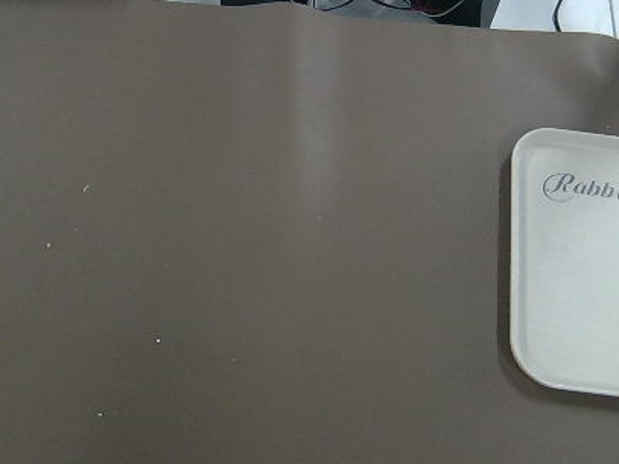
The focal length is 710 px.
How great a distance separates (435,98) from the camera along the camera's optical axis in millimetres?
621

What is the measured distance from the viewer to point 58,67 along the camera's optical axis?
2.035ft

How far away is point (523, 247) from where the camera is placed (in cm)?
56.2

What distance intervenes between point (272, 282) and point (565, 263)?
23.0 cm

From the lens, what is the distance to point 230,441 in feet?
1.621

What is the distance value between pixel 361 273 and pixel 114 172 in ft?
0.712

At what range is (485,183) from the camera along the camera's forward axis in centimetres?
58.7

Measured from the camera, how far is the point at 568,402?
515 mm

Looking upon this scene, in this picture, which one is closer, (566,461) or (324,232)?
(566,461)

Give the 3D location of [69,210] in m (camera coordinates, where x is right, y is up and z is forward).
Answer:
(-0.192, 0.017, 0.563)

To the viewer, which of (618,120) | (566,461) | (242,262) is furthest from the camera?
(618,120)

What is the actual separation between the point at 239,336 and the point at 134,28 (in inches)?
12.07

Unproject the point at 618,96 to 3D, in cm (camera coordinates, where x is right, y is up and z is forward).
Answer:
(27.4, 12.0, 62.8)

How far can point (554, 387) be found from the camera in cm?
51.4

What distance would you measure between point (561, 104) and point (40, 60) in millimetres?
462

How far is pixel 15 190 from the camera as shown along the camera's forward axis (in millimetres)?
569

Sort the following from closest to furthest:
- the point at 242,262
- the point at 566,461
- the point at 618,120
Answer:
the point at 566,461, the point at 242,262, the point at 618,120

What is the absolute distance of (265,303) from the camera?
0.537m

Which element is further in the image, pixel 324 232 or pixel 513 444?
pixel 324 232

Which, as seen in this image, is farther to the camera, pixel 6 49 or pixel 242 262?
pixel 6 49

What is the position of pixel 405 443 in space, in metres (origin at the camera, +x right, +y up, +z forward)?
(0.067, -0.148, 0.498)

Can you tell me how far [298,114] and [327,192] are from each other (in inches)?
3.11

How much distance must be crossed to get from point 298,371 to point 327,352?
0.085 ft
